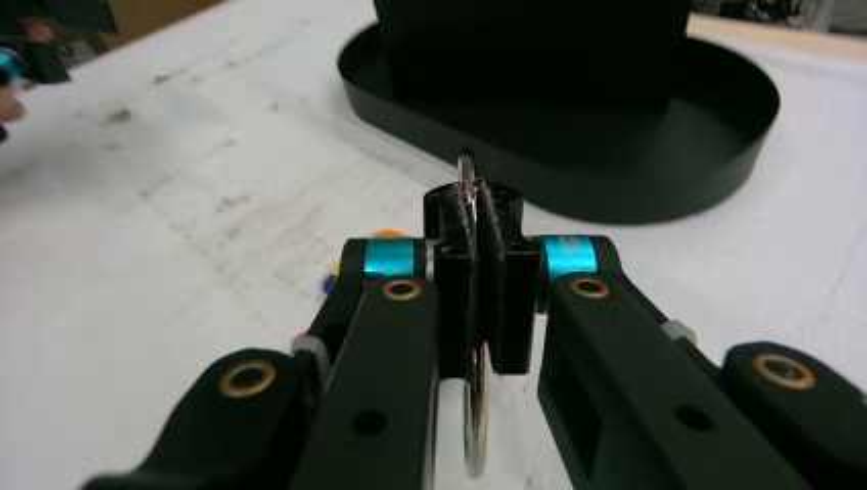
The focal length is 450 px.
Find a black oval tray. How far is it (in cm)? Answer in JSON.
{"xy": [606, 166], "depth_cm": 25.0}
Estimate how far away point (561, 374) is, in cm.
7.7
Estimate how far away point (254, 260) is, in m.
0.245
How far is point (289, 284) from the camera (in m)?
0.229
